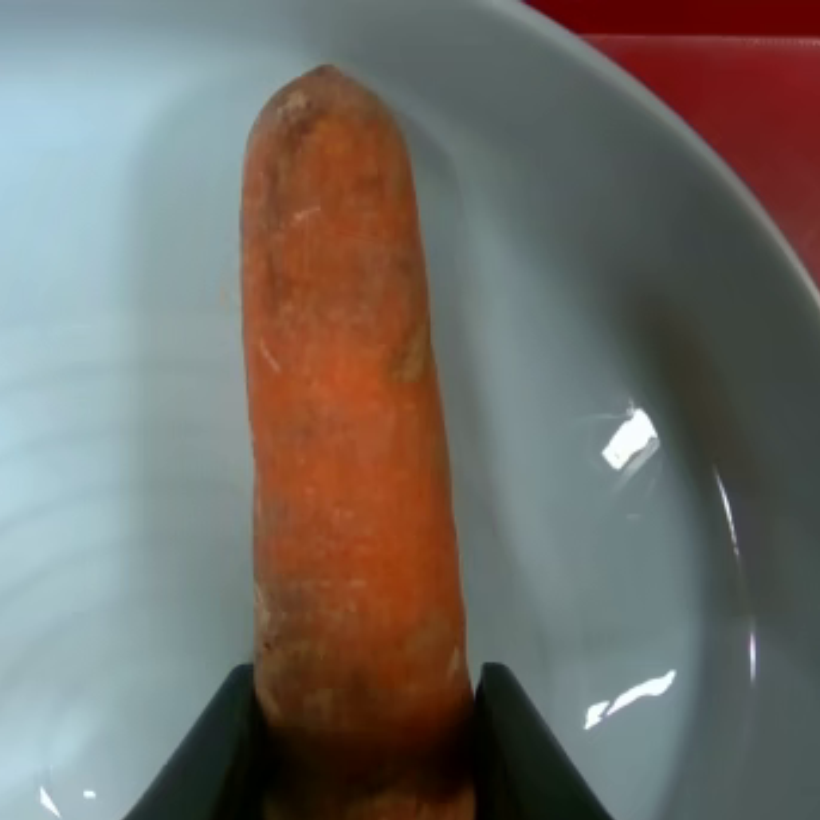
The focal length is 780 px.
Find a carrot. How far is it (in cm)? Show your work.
Position in the image: (364, 694)
Opposite edges: (257, 468), (448, 461)
Apparent span = √((448 − 257)² + (468 − 461)²) = 191 px
Physical span ≈ 2.0 cm
Depth = focal length × physical span / apparent span = 780 × 2.0 / 191 = 8.2 cm
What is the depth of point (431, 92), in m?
0.086
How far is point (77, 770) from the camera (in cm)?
9.8
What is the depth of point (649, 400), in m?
0.103
